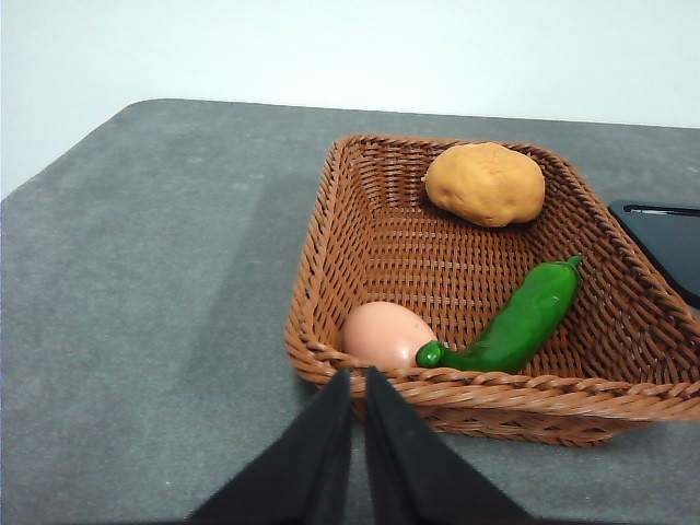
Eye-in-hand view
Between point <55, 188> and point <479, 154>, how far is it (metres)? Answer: approximately 0.367 metres
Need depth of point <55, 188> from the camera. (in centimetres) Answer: approximately 44.3 centimetres
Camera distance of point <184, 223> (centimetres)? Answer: approximately 40.7 centimetres
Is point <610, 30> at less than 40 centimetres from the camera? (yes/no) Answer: no
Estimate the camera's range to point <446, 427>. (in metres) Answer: approximately 0.240 metres
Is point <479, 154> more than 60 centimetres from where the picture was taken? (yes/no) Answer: no
